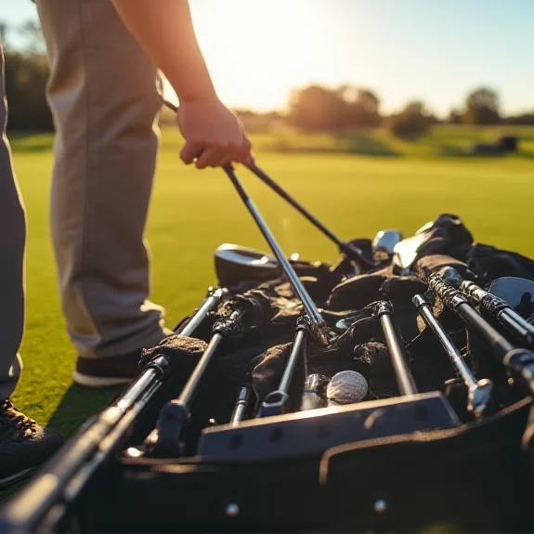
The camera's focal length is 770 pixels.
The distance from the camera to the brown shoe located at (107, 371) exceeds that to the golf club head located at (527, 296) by 0.32 meters.
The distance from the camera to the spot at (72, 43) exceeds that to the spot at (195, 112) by 0.19 meters.
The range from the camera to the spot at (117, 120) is 1.43 meters.
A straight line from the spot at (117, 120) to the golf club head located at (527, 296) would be 0.83 meters long.
